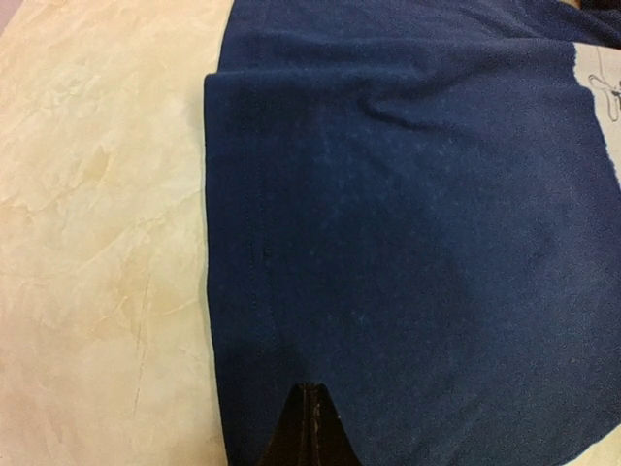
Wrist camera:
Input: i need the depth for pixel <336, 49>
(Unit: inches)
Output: 6.6
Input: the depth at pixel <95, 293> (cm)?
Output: 13.1
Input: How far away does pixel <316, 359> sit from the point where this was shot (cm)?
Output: 12.7
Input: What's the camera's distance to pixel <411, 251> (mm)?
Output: 140
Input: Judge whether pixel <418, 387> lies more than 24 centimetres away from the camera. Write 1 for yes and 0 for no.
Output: 0
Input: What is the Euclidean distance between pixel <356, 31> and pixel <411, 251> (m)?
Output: 0.134
